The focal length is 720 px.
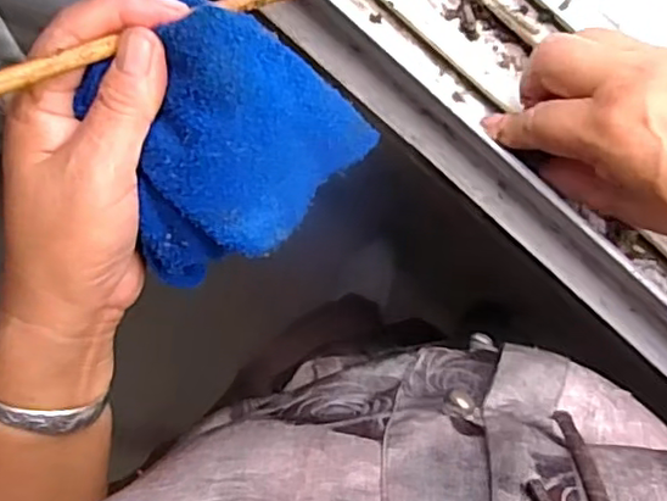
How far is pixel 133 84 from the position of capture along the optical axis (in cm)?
24.9

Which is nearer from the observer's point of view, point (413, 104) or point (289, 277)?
point (413, 104)

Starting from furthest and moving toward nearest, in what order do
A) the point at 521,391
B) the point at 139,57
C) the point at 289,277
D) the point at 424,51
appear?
the point at 289,277
the point at 424,51
the point at 521,391
the point at 139,57

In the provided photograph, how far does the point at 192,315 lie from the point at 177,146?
1.010 metres

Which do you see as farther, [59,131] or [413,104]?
[413,104]

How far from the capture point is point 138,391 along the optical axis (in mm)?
1200

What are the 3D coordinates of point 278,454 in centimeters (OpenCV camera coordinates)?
(-1.8, 6.6, 22.9)

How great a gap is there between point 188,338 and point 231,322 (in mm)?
82

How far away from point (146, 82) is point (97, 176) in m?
0.037

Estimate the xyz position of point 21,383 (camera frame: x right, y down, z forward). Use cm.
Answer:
(-12.2, 5.2, 27.5)

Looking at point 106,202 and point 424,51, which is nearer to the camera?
point 106,202

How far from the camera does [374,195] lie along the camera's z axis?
1.238m

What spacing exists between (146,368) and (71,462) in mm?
940

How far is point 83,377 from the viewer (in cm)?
29.4

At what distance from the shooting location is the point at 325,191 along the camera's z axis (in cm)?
126.8

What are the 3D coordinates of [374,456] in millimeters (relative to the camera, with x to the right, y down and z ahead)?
(13, 67, 231)

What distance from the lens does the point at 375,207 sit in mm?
1245

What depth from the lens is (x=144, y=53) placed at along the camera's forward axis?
0.248 m

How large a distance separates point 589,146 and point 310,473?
16.9 centimetres

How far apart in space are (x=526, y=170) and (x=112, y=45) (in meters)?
0.192

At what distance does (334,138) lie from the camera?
303mm

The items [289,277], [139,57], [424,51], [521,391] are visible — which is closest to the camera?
[139,57]

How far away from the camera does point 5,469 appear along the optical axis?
11.20 inches
